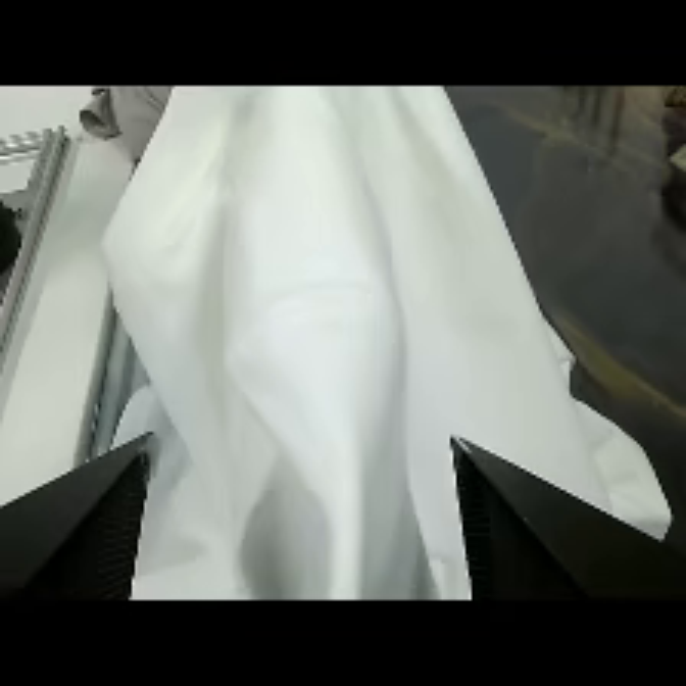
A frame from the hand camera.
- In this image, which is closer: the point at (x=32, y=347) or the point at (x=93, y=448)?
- the point at (x=93, y=448)
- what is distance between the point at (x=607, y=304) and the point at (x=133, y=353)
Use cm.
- approx. 36.3 centimeters
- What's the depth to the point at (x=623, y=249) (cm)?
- approx. 55.2 centimeters
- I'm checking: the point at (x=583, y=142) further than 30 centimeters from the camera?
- yes
